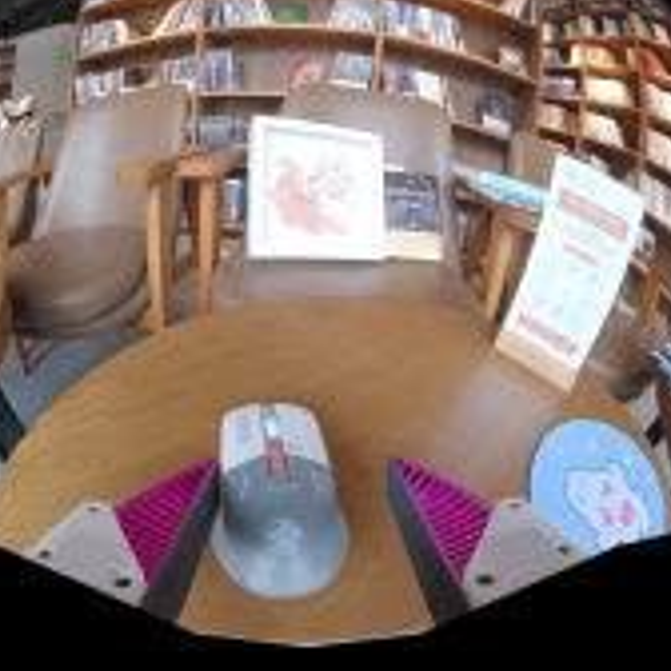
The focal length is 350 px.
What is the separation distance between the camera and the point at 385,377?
293mm

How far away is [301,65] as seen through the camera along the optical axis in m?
1.434

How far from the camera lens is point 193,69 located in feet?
4.163

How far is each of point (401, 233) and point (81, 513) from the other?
2.499 ft

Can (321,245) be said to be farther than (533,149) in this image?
No

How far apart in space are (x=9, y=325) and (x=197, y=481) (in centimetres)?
47.9

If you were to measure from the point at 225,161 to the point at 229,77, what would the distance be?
1249 millimetres

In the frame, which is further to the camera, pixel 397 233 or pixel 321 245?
pixel 397 233

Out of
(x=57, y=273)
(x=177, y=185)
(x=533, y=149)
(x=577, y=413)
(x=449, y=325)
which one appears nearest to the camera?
(x=577, y=413)

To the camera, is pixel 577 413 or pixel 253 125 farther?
pixel 253 125

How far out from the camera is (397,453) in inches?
9.07

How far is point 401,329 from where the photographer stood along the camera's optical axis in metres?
0.356

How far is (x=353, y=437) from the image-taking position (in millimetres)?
238

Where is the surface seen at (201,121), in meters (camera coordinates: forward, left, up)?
(1.408, 0.645, 1.067)

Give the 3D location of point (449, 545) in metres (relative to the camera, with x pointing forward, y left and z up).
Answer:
(0.086, -0.035, -0.062)

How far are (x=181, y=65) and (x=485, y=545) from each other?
202.5 centimetres

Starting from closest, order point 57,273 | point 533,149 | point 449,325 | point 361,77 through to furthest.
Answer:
1. point 449,325
2. point 57,273
3. point 533,149
4. point 361,77

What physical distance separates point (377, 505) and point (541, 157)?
3.424ft

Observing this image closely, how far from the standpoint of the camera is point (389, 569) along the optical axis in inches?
6.33

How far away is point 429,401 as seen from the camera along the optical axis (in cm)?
27.7

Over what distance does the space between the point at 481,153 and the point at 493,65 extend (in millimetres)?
612

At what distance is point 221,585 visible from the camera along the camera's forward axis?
0.456 ft

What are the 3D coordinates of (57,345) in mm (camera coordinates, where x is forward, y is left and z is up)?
(948, 977, -40)
